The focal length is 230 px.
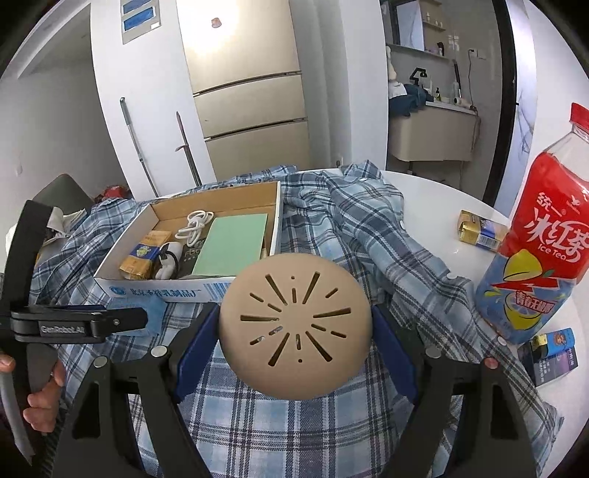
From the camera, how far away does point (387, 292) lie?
0.609 ft

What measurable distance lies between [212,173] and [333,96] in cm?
103.1

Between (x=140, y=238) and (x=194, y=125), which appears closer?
(x=140, y=238)

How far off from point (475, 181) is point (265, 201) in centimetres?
201.5

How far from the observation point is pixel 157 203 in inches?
13.36

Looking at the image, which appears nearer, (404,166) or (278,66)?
(278,66)

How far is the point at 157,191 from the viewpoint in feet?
5.206

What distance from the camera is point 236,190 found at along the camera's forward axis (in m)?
0.330

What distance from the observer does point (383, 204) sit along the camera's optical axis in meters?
0.247

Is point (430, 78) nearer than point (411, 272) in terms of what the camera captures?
No

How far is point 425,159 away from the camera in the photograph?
4.095 feet

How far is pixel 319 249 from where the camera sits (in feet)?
0.855

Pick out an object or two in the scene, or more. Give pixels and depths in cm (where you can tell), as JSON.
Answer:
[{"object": "red ice tea bottle", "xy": [538, 235]}, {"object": "white table", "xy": [434, 198], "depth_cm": 32.6}, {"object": "small gold carton", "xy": [479, 229], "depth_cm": 22.1}, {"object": "tan round soft bun", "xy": [295, 323], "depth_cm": 10.1}, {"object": "plaid cloth", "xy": [353, 235], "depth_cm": 24.4}]

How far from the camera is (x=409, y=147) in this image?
118.2 centimetres

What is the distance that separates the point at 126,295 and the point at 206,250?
0.409ft

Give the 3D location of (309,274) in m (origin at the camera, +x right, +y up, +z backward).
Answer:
(0.008, -0.015, -0.115)

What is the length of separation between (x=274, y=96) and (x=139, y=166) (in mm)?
1245

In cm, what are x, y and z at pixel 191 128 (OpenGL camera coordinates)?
(-72.2, 82.9, -132.3)
